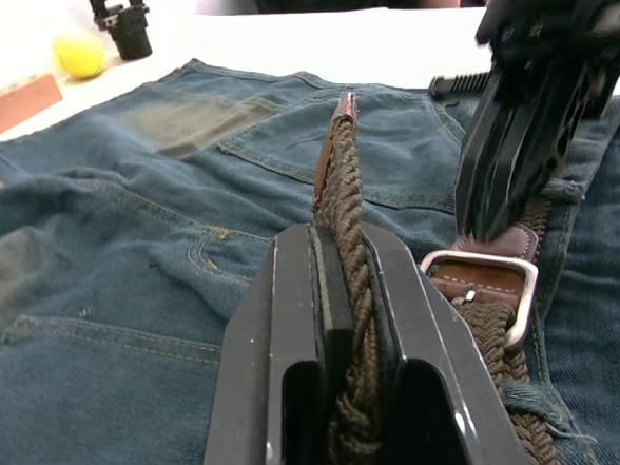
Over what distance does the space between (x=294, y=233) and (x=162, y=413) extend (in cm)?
14.3

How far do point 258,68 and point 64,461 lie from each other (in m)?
0.500

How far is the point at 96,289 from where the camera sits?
0.779 ft

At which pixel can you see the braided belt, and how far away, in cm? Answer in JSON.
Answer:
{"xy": [336, 192], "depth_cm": 9.1}

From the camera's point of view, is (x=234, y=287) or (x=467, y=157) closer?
(x=467, y=157)

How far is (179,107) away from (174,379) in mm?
346

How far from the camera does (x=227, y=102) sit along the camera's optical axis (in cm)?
44.2

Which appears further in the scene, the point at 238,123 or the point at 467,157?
the point at 238,123

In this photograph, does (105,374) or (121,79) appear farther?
(121,79)

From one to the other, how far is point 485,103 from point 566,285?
0.303 ft

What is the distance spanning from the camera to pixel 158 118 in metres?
0.435

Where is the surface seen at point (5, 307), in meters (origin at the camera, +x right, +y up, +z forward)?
(-0.175, -0.043, 0.231)

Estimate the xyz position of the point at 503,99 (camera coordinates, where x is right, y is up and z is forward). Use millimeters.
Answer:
(81, 56, 175)

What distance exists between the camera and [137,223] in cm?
27.6

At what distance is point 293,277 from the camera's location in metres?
0.068

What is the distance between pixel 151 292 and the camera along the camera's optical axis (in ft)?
0.751

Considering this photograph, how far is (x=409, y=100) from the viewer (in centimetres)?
37.8

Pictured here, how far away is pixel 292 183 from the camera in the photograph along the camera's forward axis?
0.995ft
